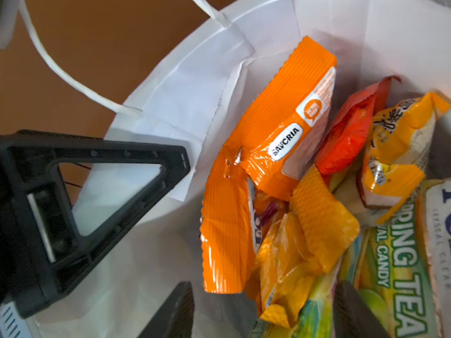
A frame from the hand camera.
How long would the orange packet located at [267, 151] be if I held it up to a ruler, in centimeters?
11.6 cm
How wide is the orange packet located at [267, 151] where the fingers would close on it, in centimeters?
4.6 cm
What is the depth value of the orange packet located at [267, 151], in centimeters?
14.7 cm
